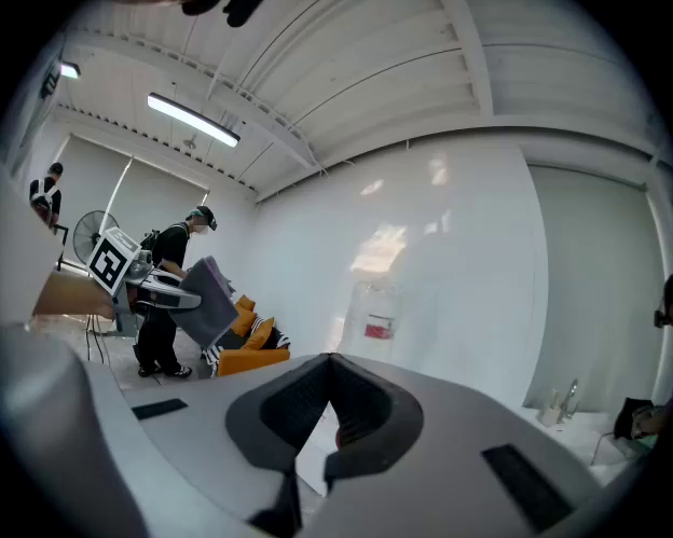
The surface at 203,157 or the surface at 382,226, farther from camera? The surface at 203,157 is further away.
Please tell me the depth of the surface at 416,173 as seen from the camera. The depth is 1.16 m.
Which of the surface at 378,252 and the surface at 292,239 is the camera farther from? Probably the surface at 292,239.
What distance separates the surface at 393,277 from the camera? The surface at 393,277 sits about 1.08 m away.
